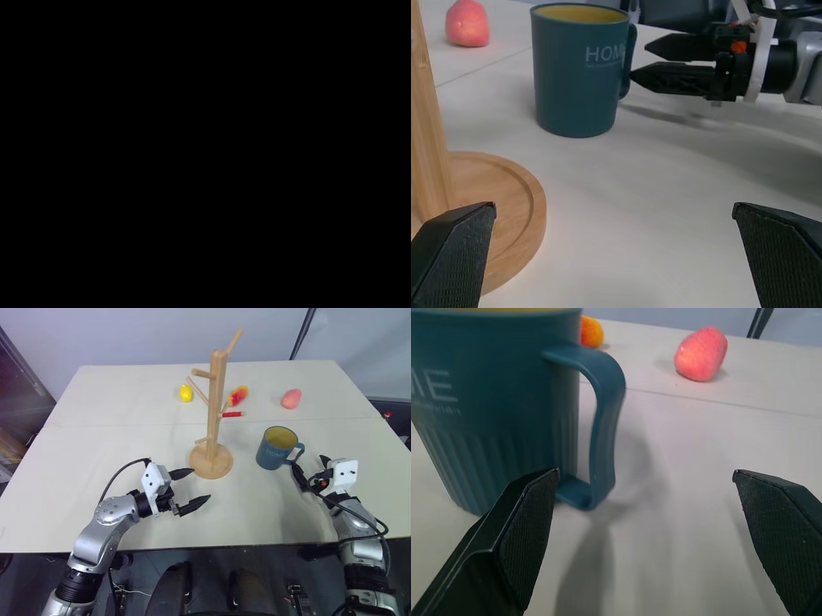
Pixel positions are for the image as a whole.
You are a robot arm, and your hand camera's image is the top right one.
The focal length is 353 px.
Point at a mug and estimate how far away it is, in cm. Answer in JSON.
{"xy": [579, 69], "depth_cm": 27.7}
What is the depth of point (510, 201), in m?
0.22
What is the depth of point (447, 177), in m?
0.20
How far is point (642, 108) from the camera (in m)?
0.38
